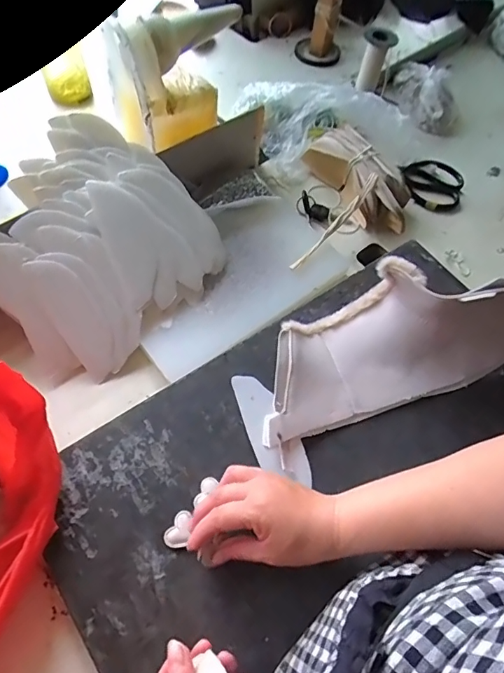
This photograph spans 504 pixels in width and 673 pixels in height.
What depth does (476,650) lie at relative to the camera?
20.2 centimetres

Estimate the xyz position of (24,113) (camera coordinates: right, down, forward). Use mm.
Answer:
(-384, -377, 779)

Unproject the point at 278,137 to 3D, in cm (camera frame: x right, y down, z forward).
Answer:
(4.3, -31.6, 73.1)

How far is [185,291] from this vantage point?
57.0cm

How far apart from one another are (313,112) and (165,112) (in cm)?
24.4

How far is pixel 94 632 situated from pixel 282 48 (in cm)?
96.8

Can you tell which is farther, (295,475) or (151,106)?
(151,106)

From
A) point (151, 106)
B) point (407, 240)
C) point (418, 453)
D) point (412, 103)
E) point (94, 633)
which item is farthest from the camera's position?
point (412, 103)

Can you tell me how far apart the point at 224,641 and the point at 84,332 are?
349mm

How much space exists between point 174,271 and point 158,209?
0.254ft

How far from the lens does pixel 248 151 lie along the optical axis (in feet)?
2.314

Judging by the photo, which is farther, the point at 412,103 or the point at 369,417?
the point at 412,103

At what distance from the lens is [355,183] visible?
0.673 metres

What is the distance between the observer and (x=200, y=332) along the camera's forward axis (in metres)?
0.563

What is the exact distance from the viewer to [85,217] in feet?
1.743

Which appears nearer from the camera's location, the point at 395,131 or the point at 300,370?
the point at 300,370

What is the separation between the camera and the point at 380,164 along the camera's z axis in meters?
0.652

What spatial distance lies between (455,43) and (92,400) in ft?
3.661

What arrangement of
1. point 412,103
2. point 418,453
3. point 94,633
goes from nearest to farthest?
point 94,633 < point 418,453 < point 412,103

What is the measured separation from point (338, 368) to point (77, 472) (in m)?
0.304

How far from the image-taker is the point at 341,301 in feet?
1.935

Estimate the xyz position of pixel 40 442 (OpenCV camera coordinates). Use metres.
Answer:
(-0.201, 0.101, 0.438)

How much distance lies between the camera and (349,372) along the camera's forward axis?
0.535 metres
